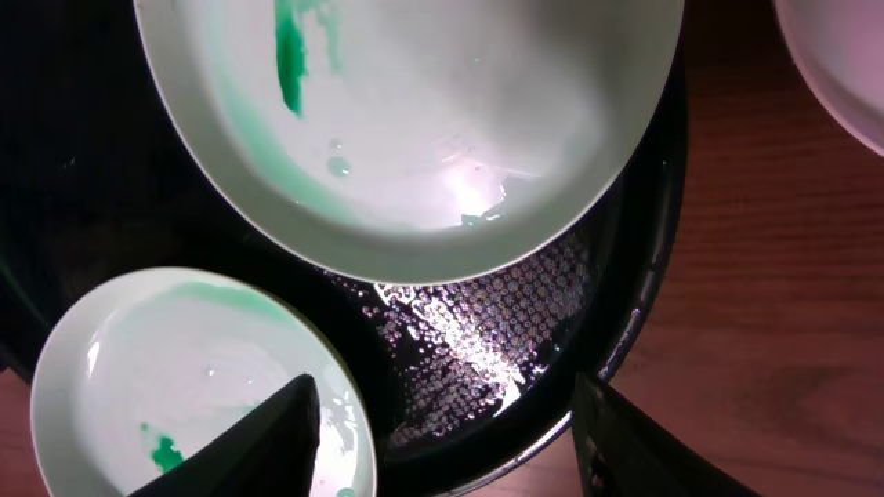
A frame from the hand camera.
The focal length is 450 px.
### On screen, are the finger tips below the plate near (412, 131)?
yes

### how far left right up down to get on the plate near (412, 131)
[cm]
left by 1.1 centimetres, then up by 3.8 centimetres

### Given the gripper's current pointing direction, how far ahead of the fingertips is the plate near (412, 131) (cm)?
11.0 centimetres

